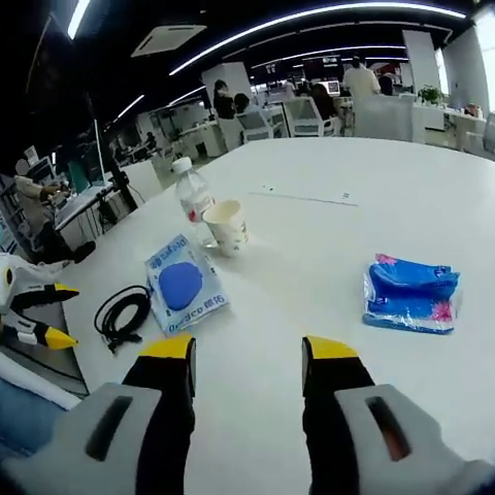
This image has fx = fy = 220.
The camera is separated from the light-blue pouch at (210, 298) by 29.3 centimetres.
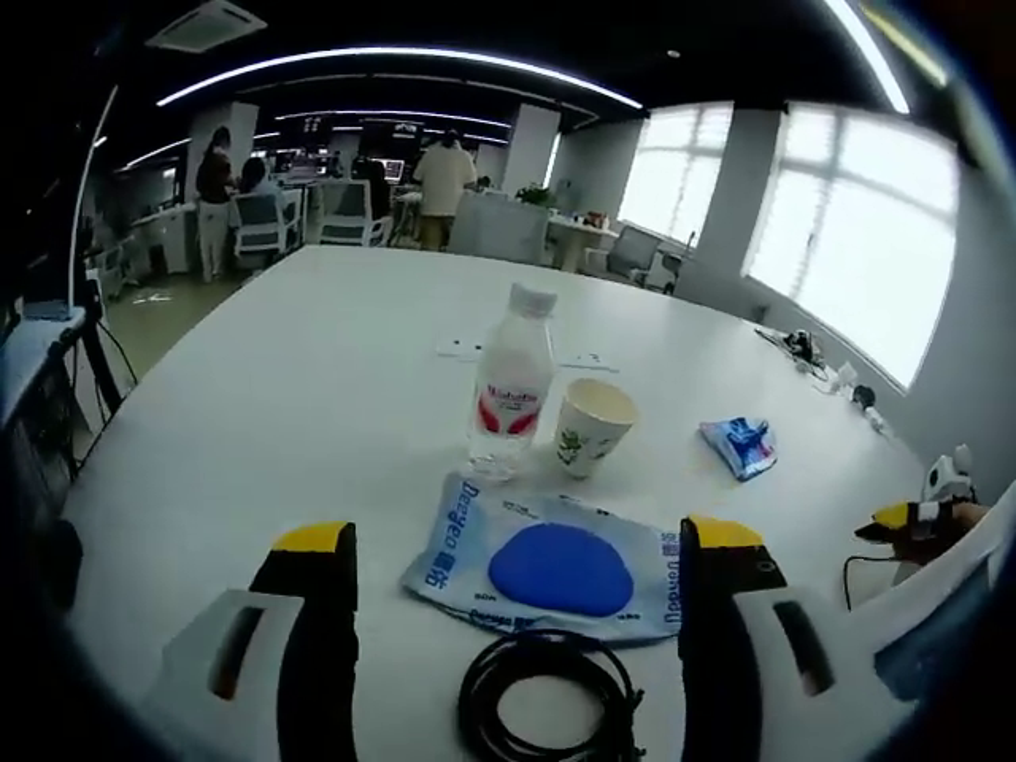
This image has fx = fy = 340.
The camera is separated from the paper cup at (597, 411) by 29.9 centimetres.
